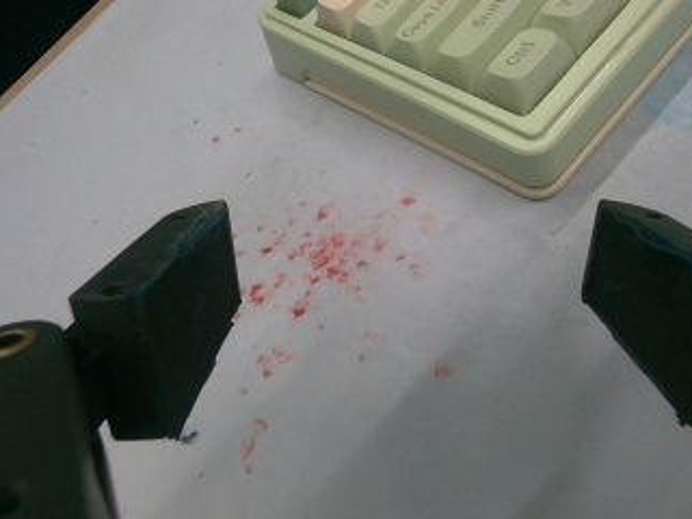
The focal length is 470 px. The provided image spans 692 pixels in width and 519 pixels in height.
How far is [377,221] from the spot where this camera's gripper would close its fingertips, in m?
0.049

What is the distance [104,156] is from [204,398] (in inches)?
6.57

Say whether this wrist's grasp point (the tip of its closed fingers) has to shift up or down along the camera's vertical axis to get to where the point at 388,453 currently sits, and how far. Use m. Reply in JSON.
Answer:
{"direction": "down", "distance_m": 0.054}

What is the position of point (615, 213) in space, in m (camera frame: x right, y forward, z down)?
(0.052, 0.085, -0.009)

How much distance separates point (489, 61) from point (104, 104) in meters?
0.246

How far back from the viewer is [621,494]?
0.301 feet

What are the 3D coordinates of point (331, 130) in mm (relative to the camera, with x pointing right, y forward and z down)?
(-5, 186, -51)

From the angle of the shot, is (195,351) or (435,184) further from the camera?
(435,184)

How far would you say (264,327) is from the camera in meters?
0.156

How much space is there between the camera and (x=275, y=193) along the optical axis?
18.5 centimetres

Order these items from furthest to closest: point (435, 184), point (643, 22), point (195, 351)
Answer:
point (435, 184) → point (643, 22) → point (195, 351)

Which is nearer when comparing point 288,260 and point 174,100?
point 288,260

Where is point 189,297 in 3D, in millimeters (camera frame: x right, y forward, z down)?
(-27, 85, 7)

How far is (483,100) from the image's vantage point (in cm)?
12.9

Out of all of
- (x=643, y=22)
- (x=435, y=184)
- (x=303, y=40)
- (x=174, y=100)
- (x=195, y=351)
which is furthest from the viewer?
(x=174, y=100)

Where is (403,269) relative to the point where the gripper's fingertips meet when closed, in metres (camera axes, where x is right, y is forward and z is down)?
(0.003, 0.035, 0.007)

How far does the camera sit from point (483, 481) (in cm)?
10.5

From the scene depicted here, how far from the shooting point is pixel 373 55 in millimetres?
154

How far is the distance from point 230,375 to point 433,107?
0.343 ft

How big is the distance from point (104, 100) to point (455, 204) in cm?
24.4

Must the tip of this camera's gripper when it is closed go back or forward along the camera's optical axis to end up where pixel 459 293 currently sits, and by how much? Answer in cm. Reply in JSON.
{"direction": "forward", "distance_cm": 2.3}

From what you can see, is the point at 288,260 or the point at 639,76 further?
the point at 288,260

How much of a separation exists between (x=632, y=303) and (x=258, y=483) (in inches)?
4.15

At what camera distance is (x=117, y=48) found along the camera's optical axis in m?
0.322

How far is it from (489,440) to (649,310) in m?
0.050

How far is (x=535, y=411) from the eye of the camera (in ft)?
0.350

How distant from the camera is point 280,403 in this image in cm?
14.0
